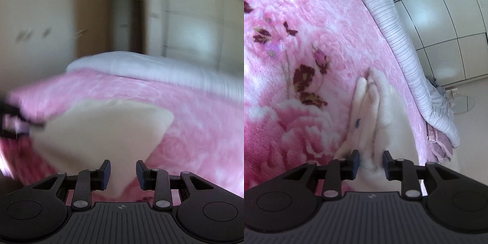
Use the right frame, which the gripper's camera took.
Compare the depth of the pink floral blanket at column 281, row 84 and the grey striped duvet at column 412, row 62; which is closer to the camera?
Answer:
That's the pink floral blanket.
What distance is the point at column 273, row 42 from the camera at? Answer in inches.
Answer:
About 4.7 in from the camera.
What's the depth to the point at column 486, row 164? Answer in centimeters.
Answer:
Roughly 115.3 cm.
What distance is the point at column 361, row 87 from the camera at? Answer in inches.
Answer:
The point at column 361, row 87 sits about 11.1 in away.
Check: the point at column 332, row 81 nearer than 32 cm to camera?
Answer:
Yes
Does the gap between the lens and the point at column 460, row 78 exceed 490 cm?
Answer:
No
